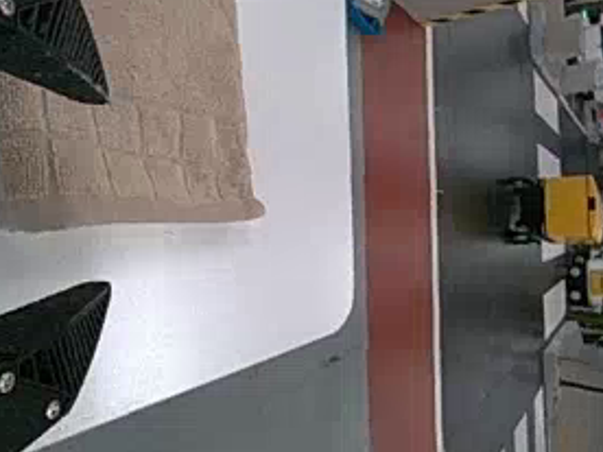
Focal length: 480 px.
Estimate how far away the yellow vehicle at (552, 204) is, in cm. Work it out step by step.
Real size ≈ 55.6 cm
Edges: (552, 177), (552, 241)
Size in the image = 241 - 177 = 64 px
Depth = focal length · real size / size in the image = 480 · 55.6 / 64 = 417.0 cm
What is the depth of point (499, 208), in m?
4.355
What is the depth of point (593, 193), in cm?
400.0
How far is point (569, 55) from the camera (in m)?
6.041
